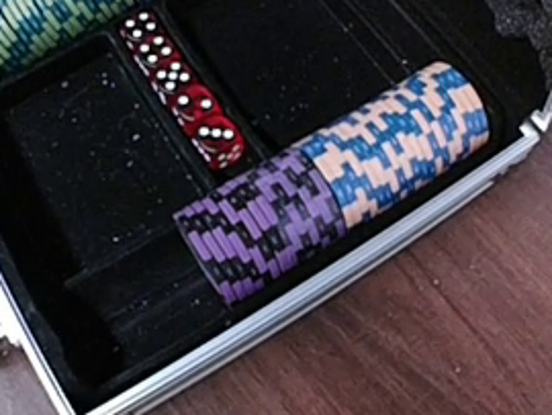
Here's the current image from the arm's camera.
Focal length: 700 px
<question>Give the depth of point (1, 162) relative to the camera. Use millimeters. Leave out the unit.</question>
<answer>279</answer>
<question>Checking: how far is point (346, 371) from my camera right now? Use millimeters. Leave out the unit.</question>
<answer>257</answer>
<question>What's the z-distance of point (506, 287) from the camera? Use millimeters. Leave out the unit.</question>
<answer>268</answer>
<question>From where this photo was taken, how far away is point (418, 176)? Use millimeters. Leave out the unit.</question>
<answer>249</answer>
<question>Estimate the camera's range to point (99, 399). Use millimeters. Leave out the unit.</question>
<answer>225</answer>
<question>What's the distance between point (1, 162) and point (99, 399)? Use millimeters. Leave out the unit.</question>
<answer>115</answer>
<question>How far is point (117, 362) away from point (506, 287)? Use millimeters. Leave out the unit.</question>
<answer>154</answer>
